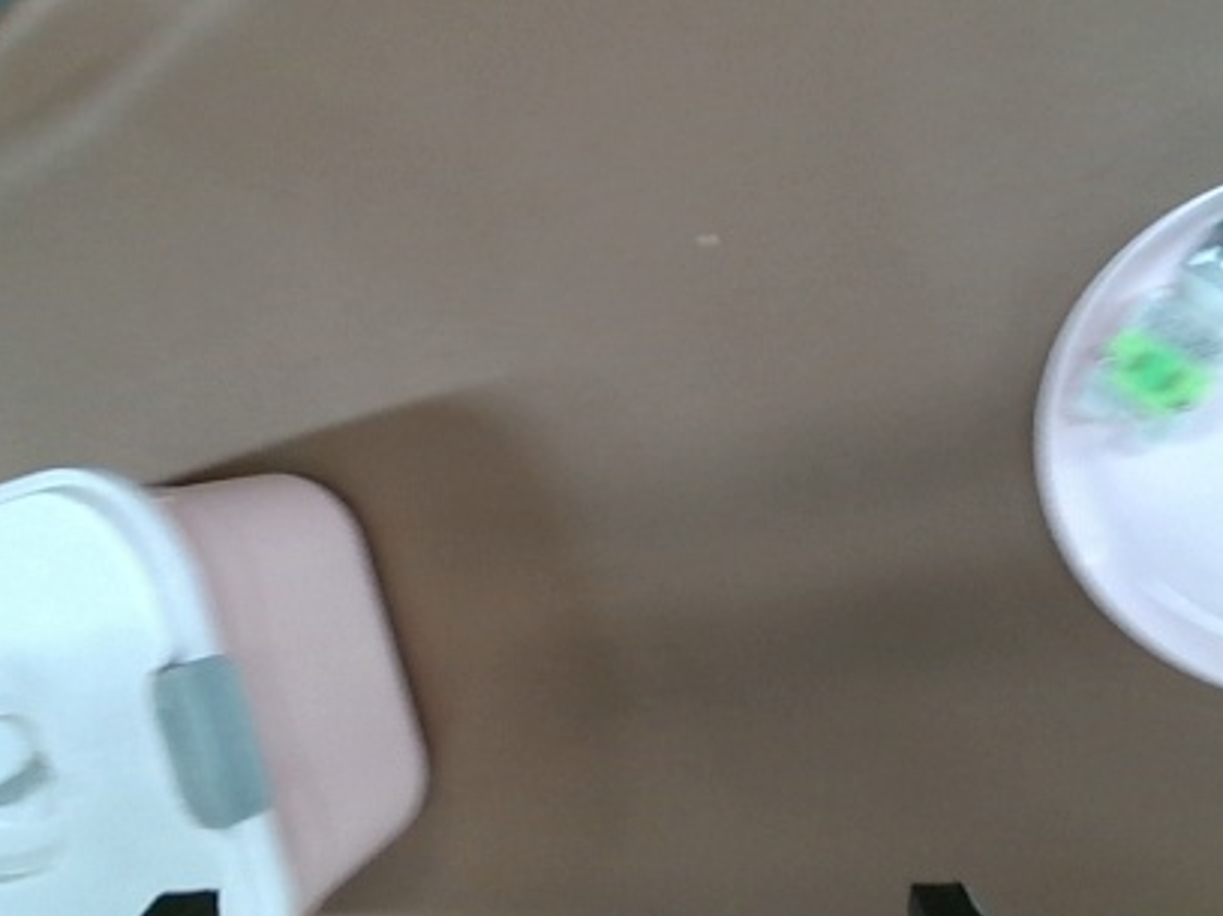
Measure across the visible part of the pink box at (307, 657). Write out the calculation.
Real span ≈ 18.7 cm
Edges: (247, 480), (376, 855)
Span in pixels = √((376 − 247)² + (855 − 480)²) = 397 px
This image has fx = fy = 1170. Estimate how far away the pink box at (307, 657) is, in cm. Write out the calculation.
Depth = focal length × real span / span in pixels = 1170 × 18.7 / 397 = 55.1 cm
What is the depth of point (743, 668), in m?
0.510
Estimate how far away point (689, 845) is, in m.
0.538
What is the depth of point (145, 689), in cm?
45.1
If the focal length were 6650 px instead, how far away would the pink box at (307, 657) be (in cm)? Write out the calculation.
Depth = focal length × real span / span in pixels = 6650 × 18.7 / 397 = 313.2 cm
